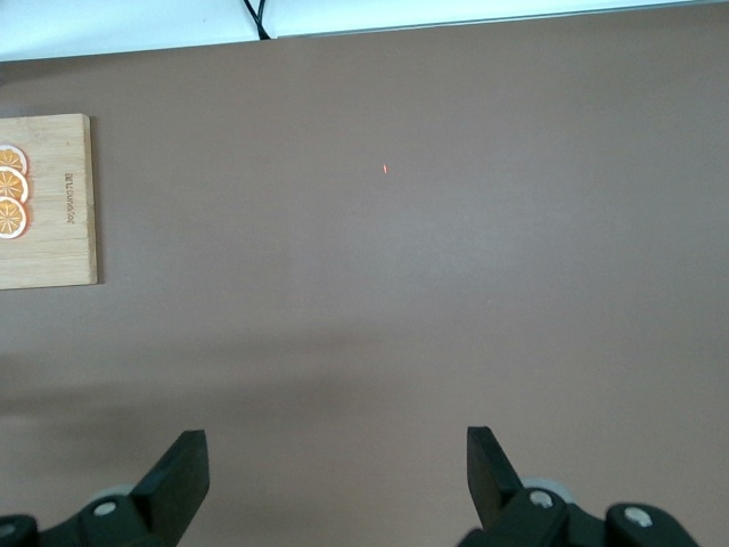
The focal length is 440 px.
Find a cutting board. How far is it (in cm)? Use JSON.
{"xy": [51, 253], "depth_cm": 60.9}
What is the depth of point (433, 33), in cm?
60.2
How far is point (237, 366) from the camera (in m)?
0.608
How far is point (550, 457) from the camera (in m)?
0.585
